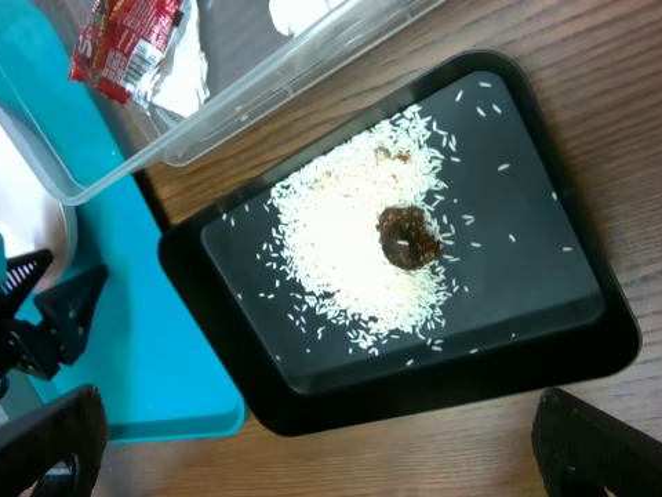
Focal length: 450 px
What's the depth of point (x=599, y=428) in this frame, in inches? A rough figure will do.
~3 inches.
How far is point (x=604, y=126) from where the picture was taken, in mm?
~237 millimetres.
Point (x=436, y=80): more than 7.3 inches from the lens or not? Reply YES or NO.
YES.
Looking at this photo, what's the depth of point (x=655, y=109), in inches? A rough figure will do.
~9 inches.
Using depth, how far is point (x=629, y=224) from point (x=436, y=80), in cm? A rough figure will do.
~13 centimetres.
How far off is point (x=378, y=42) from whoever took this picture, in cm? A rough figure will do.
~26 centimetres.
